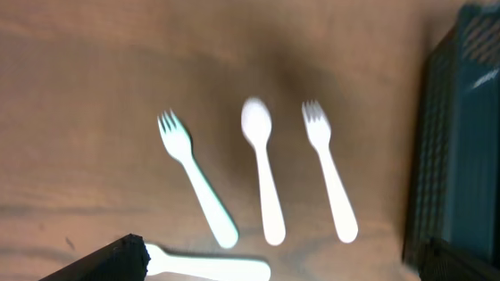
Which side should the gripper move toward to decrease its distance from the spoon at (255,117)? left
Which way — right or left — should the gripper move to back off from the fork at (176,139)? right
